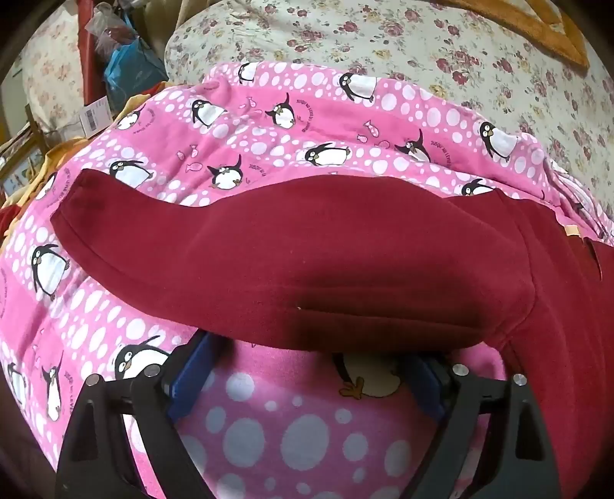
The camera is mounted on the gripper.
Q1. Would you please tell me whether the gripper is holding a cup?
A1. No, the gripper isn't holding a cup.

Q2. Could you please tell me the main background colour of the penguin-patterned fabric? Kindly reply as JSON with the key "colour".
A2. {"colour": "pink"}

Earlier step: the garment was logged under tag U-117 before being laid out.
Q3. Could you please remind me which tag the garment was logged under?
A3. Tag U-117.

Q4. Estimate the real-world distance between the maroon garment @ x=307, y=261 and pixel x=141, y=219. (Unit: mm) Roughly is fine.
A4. 169

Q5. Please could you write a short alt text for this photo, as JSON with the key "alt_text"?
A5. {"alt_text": "A dark red garment with its sleeve spread over pink penguin-print fabric, with two gripper fingers in the foreground"}

